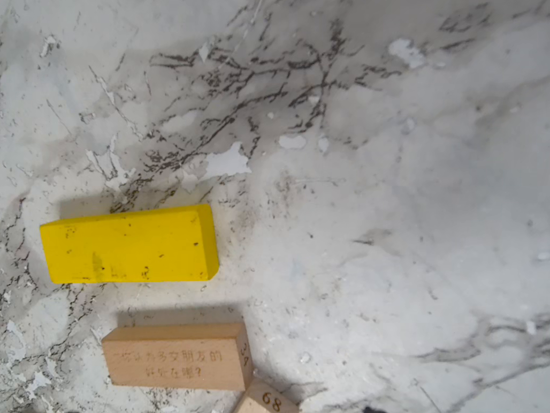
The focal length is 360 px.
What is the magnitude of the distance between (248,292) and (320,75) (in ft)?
0.29

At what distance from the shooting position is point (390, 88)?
139mm

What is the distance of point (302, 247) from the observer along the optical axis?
0.510 feet

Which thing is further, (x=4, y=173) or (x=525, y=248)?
(x=4, y=173)

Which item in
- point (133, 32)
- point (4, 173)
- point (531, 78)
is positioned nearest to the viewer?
point (531, 78)

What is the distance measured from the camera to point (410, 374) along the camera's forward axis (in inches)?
6.11

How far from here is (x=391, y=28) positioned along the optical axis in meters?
0.14

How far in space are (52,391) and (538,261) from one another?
25.7 cm

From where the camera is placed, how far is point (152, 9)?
0.496 ft

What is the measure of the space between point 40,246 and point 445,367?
0.21m

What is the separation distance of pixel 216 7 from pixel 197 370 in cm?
14.7

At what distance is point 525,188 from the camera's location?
0.450ft

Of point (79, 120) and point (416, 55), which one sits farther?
point (79, 120)

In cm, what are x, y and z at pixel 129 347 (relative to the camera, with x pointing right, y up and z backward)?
(-7.3, -6.6, -16.7)

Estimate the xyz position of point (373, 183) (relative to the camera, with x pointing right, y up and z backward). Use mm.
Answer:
(36, 8, -146)

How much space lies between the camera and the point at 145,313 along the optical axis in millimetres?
179

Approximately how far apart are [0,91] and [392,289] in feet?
0.70

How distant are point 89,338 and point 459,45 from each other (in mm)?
212

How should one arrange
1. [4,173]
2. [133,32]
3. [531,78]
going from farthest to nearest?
[4,173] > [133,32] > [531,78]

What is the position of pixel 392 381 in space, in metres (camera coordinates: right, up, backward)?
(0.048, -0.069, -0.157)

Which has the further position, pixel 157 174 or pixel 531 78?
pixel 157 174

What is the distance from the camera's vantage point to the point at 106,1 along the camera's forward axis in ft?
0.51

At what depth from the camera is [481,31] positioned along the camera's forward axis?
5.20 inches
